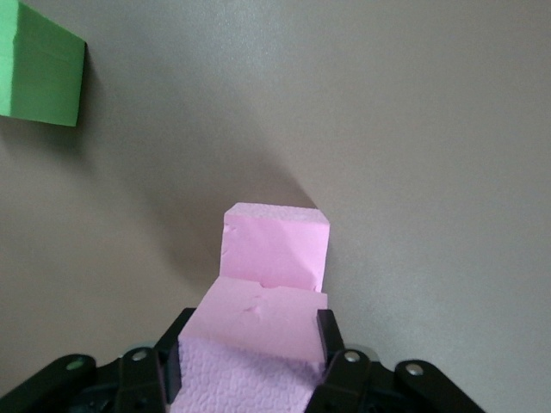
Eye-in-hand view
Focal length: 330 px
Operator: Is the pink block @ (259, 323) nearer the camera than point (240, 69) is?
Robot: Yes.
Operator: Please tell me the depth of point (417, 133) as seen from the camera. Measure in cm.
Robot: ~23.8 cm.
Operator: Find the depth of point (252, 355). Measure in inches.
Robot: ~5.0 in.
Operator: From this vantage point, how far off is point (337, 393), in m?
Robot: ~0.088 m.
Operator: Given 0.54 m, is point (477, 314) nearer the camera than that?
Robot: Yes.
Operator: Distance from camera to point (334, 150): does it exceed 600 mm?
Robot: No.
